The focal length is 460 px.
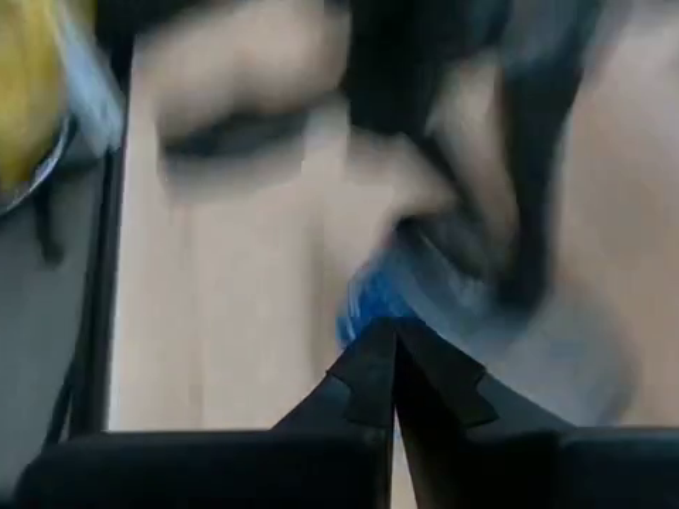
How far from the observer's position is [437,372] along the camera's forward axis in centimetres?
7.5

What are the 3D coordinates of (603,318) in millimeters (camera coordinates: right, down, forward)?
(101, 25, 171)

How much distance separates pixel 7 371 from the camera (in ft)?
4.718

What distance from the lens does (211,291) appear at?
9.28 inches

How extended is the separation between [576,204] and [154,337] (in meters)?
0.209

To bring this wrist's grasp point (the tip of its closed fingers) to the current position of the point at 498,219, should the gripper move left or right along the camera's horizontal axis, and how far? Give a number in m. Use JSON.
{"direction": "right", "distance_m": 0.037}

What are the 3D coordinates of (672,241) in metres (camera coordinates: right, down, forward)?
(0.132, -0.005, 0.176)

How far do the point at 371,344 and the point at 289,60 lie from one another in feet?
0.878

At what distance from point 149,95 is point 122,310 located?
0.174 m

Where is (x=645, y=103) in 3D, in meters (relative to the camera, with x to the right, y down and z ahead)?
(0.143, -0.070, 0.208)

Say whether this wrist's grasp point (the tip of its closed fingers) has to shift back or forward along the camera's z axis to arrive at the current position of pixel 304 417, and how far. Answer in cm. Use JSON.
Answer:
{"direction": "back", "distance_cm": 4.8}

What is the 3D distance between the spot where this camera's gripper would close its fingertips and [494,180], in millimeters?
64

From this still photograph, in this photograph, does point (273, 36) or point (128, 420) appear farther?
point (273, 36)

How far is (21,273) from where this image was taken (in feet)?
5.375

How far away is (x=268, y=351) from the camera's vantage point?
21.0 cm

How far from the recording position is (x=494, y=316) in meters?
0.182

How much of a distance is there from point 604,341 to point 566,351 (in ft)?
0.046

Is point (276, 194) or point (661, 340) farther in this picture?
point (276, 194)

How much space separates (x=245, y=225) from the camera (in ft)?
0.821

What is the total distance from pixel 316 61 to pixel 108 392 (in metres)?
0.227

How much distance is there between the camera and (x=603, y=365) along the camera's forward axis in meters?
0.164

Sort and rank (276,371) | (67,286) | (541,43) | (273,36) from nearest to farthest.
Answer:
(541,43)
(276,371)
(273,36)
(67,286)

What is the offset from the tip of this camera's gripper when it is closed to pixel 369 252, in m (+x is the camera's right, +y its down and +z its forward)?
(0.000, -0.020, 0.109)

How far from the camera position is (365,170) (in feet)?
0.793

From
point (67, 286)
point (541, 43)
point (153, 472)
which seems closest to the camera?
point (153, 472)

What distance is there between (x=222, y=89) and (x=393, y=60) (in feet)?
0.692

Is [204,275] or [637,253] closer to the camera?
[637,253]
